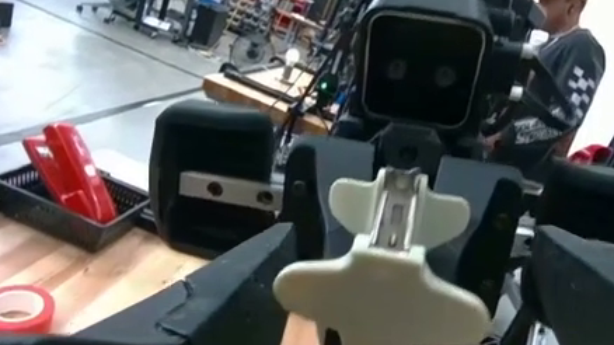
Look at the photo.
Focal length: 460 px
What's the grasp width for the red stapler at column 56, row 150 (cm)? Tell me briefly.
The red stapler at column 56, row 150 measures 6.3 cm across.
